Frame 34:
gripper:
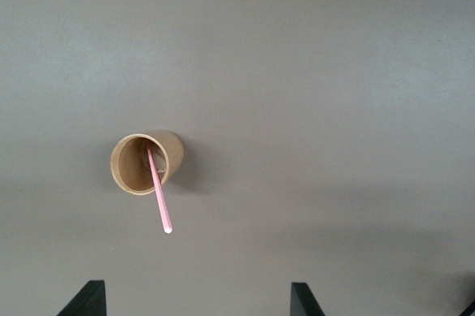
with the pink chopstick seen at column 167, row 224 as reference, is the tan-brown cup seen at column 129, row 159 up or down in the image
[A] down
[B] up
B
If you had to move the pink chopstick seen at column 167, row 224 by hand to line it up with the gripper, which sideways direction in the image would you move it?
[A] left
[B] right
B
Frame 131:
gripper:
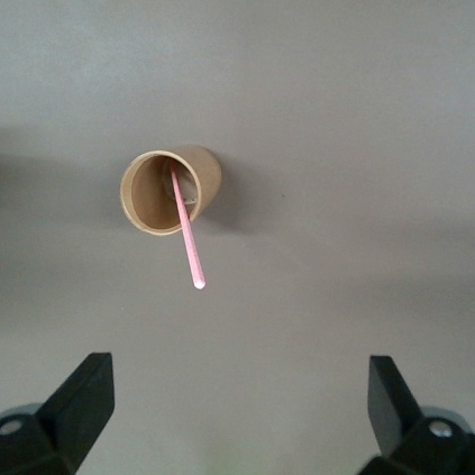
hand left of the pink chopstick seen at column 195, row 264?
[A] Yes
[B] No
B
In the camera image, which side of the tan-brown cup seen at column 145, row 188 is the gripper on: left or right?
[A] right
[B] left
A
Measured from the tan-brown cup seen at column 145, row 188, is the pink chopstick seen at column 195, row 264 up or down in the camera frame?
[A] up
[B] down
B
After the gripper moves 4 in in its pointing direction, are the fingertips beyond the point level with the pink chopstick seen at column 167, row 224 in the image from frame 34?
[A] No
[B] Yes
A
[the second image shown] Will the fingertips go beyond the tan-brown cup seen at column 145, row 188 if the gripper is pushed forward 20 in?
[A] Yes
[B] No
A
